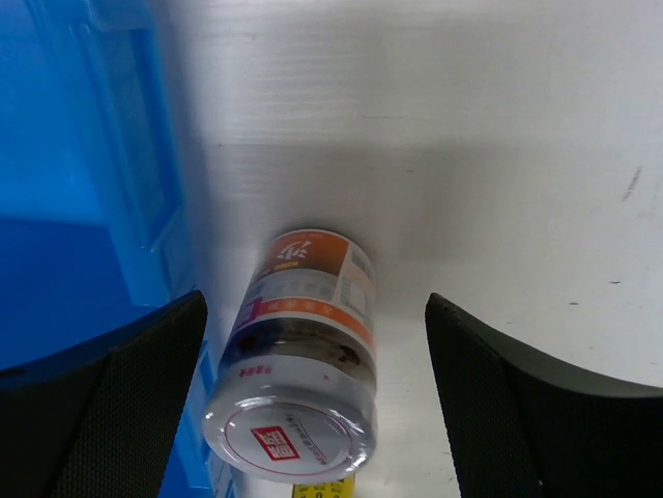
Using depth, how far is the point at [256, 153] from the blue three-compartment bin at [83, 208]? Tell me briefly.
Roughly 3.7 inches.
Is the point at [316, 44] located more distant from the camera compared to the blue three-compartment bin at [83, 208]? Yes or no?
No.
Give the depth of the point at [218, 142] relative to the camera. Tell me briefly.
Around 6.9 inches.
Which one is closer up, the point at [637, 211] or the point at [418, 311]? Tell me briefly.
Should be the point at [637, 211].
